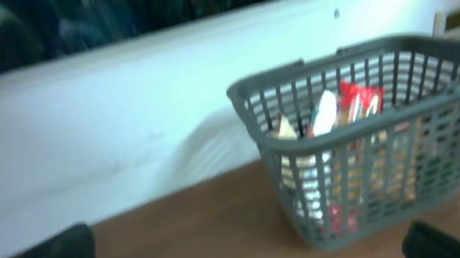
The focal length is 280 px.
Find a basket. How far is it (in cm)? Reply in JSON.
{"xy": [435, 157], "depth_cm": 42.8}
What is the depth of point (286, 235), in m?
0.553
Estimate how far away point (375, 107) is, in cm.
52.1
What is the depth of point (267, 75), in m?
0.564
